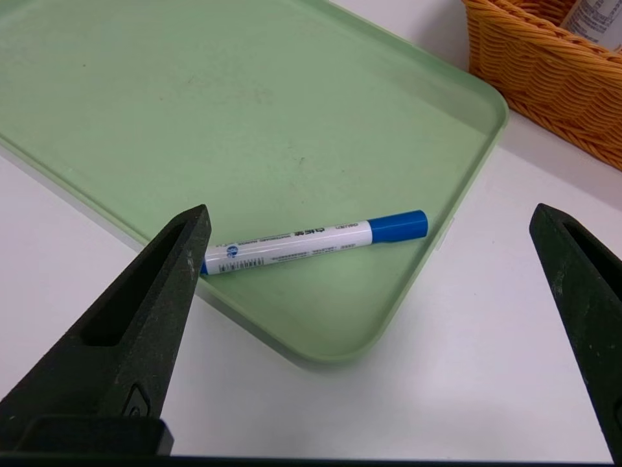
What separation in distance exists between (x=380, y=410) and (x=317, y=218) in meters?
0.12

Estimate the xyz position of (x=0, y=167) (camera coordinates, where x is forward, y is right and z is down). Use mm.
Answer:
(281, -201, -43)

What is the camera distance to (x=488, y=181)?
0.30 metres

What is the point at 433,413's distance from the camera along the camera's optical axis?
223 mm

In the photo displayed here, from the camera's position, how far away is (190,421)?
215 millimetres

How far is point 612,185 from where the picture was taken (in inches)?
12.31

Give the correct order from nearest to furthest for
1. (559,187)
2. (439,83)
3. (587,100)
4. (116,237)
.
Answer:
(116,237), (587,100), (559,187), (439,83)

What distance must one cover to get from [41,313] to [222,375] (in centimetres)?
10.6

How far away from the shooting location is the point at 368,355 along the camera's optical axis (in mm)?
236

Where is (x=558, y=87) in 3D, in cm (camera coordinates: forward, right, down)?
(29.2, 17.8, -10.5)

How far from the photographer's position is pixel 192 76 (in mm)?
331

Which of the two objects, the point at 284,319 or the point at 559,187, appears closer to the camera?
the point at 284,319

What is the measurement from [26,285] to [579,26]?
1.358 ft

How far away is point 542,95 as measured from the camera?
311 millimetres

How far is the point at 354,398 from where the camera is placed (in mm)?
225

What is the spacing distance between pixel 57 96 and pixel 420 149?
0.27 meters

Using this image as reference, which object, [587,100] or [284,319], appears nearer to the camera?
[284,319]

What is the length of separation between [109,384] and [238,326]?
177mm

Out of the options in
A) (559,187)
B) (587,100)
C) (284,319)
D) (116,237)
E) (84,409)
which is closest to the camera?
(84,409)

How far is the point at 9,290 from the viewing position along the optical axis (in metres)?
0.24

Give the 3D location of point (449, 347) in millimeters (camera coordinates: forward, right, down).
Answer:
(242, 82, 67)

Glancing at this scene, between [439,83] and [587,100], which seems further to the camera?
[439,83]

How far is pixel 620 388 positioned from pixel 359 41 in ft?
1.16
